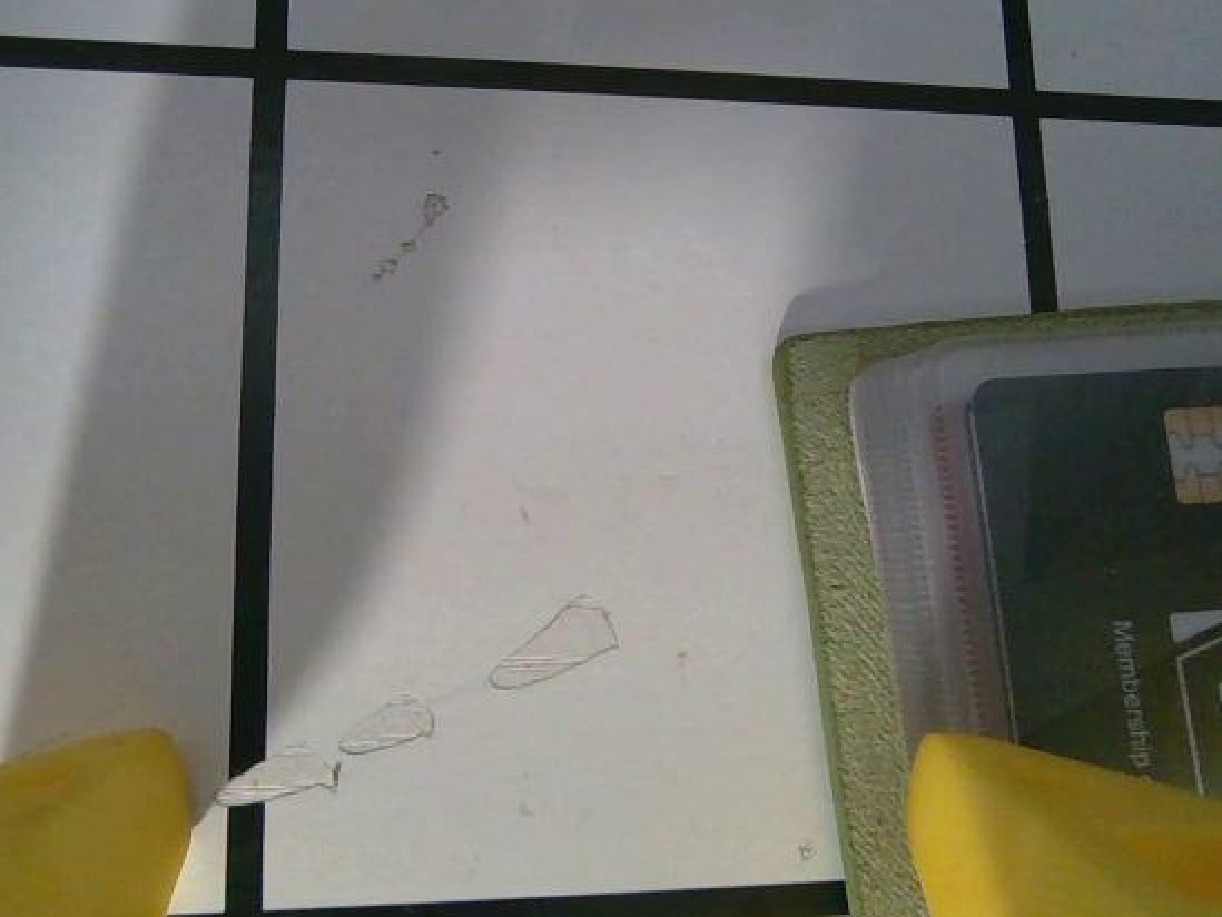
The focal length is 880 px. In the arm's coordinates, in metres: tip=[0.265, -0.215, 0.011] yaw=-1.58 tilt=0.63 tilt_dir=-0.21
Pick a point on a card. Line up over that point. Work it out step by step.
Card: pixel (1114, 561)
Where the gripper would land: (535, 767)
Error right in the picture ≈ 0.063 m
Error up in the picture ≈ 0.024 m
Picture right, in the arm's axes = (cos(yaw), sin(yaw)) = (cos(-1.58), sin(-1.58)) = (-0.009, -1.000)
Picture up, in the arm's axes = (-sin(yaw), cos(yaw)) = (1.000, -0.009)
Move = error right × picture right + error up × picture up = 0.063 × (-0.009, -1.000) + 0.024 × (1.000, -0.009) = (0.023, -0.063) m
Target = tip + move = (0.265, -0.215) + (0.023, -0.063) = (0.288, -0.278) m
Length of the move = √(0.023² + (-0.063)²) = 0.067 m
Lined up before moving (within 0.02 m)? 0.067 ≥ 0.02, so no
